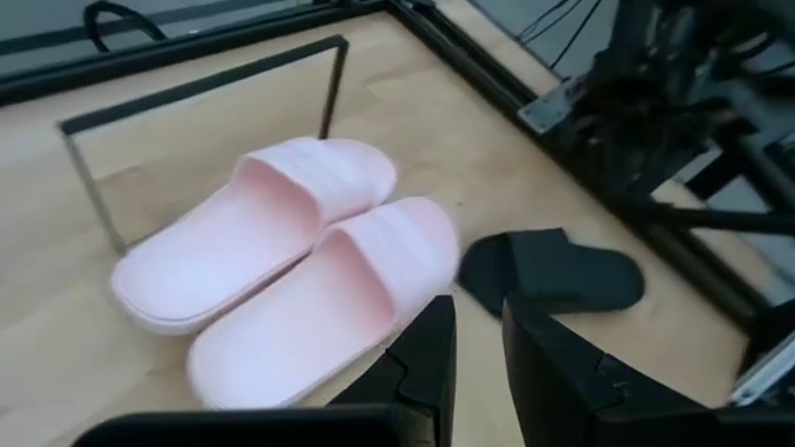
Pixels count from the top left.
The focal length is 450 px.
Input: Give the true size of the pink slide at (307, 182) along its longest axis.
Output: Somewhere around 24.0 centimeters.
